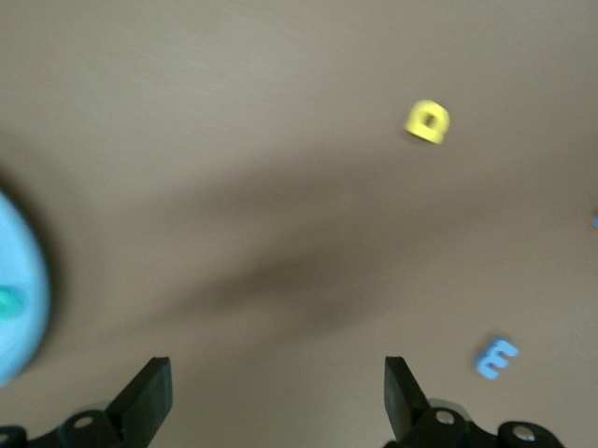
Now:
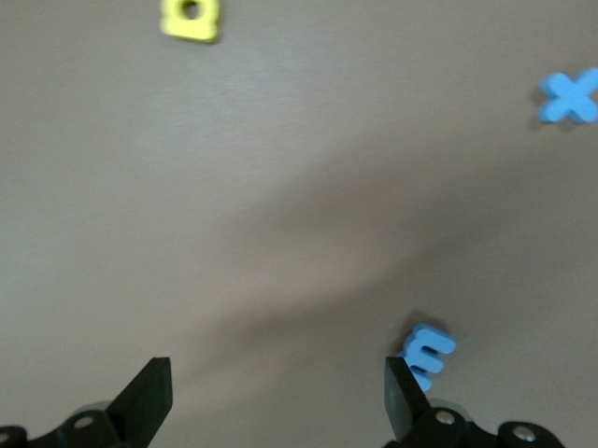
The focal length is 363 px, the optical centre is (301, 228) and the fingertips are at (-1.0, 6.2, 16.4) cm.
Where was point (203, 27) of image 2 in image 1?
[433, 133]
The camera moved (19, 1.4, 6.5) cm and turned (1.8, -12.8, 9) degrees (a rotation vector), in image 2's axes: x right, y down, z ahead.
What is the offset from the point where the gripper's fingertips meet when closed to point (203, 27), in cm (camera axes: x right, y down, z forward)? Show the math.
Same point in image 1: (433, 133)
Lens distortion: small
Without the rotation = (433, 133) rotated by (-1.8, 12.8, -9) degrees = (514, 107)
Disparity in x = 514 - 203 = 311 px
Pixels from centre = 514 - 301 = 213 px
Depth = (focal length · move right - pixels from centre · move ahead) / disparity = (363 · 19 - 213 · 6.5) / 311 = (6897 - 1384.5) / 311 = 5512.5 / 311 = 17.7 cm
Right of the camera ≈ -4.9 cm
Down from the camera ≈ -9.9 cm
Offset = (right, down, depth) - fingertips = (-4.9, -9.9, 17.7) - (-1.0, 6.2, 16.4) = (-3.9, -16.1, 1.3) cm
Between the fingers? no
